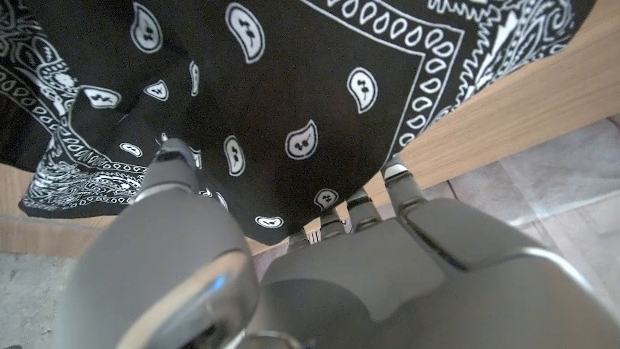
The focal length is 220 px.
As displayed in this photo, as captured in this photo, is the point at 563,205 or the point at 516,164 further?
the point at 516,164

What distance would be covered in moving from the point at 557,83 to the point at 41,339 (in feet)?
3.00

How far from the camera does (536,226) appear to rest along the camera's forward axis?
0.31m

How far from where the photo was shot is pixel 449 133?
283 mm

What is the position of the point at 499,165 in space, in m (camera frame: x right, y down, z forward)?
(0.297, -0.013, 0.361)

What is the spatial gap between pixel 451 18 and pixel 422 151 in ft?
0.69

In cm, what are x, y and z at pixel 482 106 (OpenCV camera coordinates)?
(18.8, -6.8, 25.2)

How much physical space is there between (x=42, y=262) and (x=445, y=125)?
79.9cm

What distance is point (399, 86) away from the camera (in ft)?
0.41

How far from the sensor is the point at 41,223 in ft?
1.10

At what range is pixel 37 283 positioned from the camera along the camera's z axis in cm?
45.3

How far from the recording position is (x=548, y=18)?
0.414 ft

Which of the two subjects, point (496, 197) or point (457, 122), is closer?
point (457, 122)

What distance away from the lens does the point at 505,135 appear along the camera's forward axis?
0.30 m

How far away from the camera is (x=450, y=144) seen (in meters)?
0.30

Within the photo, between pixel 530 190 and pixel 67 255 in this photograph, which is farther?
pixel 67 255

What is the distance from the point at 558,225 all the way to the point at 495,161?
10.7cm

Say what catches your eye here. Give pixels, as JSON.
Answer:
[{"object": "bandana", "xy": [287, 94]}]
